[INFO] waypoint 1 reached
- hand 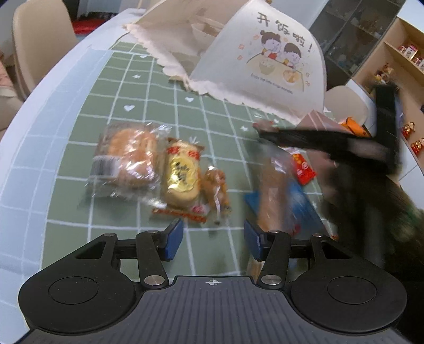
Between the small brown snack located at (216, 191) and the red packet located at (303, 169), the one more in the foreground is the small brown snack.
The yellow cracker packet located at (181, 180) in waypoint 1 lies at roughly twenty centimetres from the camera.
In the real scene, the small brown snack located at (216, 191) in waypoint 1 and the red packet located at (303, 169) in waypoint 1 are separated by nineteen centimetres, point to point.
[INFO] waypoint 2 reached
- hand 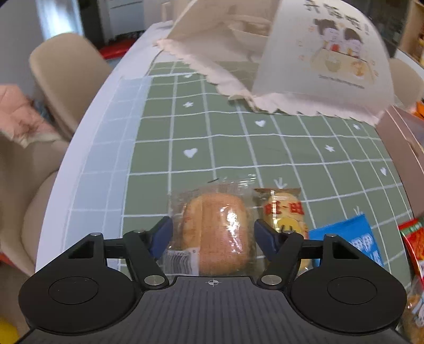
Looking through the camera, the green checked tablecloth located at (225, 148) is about twenty-four centimetres away.
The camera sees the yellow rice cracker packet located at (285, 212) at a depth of seventeen centimetres.
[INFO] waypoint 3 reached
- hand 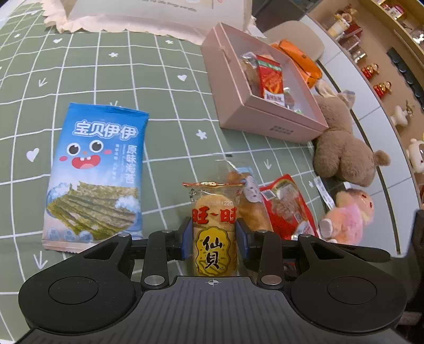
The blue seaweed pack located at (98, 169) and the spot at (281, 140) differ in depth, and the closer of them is the blue seaweed pack located at (98, 169).
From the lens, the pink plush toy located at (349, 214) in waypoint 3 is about twenty-eight centimetres away.
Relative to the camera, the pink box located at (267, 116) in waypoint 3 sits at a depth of twenty-five centimetres.
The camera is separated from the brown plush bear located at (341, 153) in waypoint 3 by thirty-one centimetres.
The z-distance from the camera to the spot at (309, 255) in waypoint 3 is seven centimetres.
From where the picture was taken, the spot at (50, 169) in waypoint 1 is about sixteen centimetres away.
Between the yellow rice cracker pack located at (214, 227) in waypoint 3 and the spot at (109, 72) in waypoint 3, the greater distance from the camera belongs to the spot at (109, 72) in waypoint 3.
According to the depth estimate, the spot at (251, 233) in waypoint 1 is eleven centimetres from the camera.
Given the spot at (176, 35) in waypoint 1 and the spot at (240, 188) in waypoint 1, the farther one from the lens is the spot at (176, 35) in waypoint 1.
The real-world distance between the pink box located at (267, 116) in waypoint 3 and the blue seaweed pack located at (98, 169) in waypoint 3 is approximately twenty-two centimetres.
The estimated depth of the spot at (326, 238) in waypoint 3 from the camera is twenty-eight centimetres.
